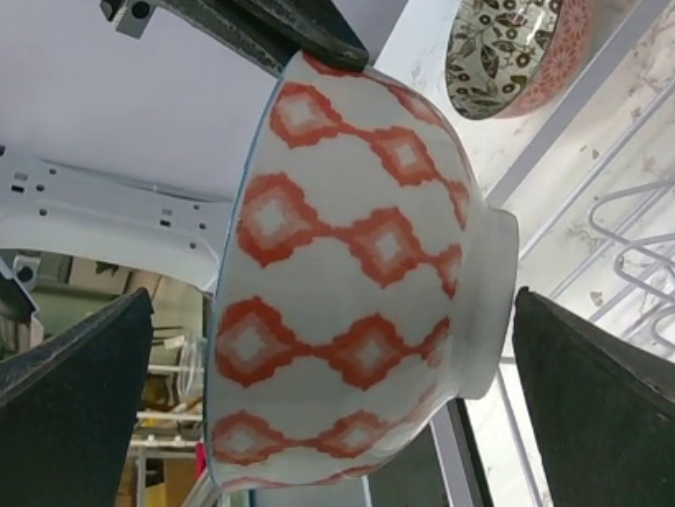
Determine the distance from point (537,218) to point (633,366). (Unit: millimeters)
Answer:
335
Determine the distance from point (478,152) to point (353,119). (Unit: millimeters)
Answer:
385
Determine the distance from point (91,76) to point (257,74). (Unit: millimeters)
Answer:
199
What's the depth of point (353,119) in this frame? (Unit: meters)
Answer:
0.129
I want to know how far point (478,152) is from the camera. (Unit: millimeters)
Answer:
495
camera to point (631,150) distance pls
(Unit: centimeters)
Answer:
35.4
